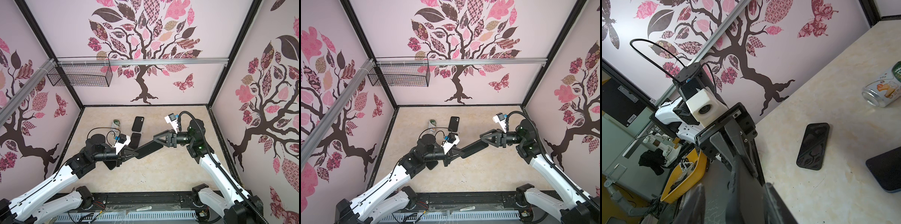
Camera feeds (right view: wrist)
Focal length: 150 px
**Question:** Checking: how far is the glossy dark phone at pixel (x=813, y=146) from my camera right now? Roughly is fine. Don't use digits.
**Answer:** forty-six centimetres

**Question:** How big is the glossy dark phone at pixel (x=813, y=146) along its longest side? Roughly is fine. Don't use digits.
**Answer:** fifteen centimetres

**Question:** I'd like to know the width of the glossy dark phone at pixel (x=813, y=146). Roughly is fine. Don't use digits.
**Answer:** seven centimetres

